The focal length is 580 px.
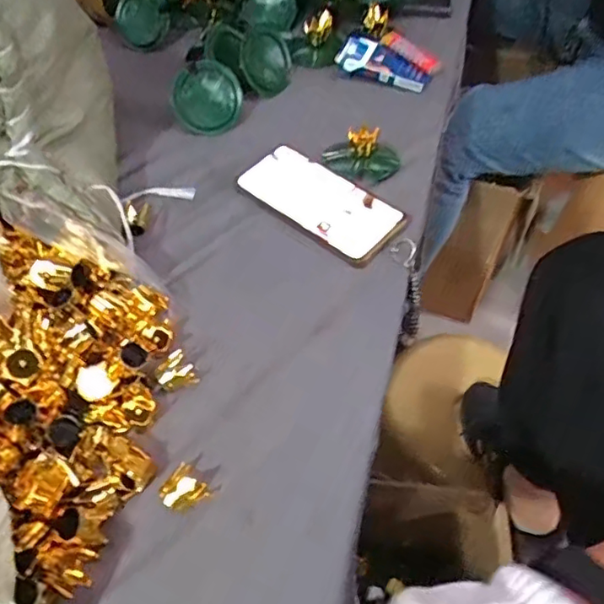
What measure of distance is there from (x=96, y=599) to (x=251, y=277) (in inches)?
10.78

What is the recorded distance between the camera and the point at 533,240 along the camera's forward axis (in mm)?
1251

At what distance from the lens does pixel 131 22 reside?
749mm

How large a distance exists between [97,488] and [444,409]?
0.629 m

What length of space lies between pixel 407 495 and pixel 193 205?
1.485 feet

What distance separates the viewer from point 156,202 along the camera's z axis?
0.573 m

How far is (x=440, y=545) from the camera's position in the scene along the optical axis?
86.0 cm

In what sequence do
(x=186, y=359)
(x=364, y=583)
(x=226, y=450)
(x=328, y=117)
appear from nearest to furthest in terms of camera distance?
(x=226, y=450) → (x=186, y=359) → (x=328, y=117) → (x=364, y=583)

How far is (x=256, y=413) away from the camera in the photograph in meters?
0.444

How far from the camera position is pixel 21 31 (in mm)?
440

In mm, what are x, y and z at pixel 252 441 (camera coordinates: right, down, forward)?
(-37, 103, 429)

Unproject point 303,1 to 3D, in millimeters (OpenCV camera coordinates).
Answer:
(2, -385, 742)

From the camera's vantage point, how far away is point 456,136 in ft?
2.983

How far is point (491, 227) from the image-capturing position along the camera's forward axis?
46.78 inches

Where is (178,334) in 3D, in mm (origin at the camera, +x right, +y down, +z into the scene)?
(-102, 27, 478)

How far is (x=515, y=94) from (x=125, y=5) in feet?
2.033

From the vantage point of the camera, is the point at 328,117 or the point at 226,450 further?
the point at 328,117

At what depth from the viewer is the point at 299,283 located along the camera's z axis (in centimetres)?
51.2

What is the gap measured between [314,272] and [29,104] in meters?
0.272

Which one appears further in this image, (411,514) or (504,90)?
(504,90)

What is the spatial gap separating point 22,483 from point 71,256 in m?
0.192

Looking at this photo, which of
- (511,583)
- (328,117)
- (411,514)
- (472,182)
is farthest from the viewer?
(472,182)

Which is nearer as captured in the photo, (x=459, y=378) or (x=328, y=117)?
(x=328, y=117)
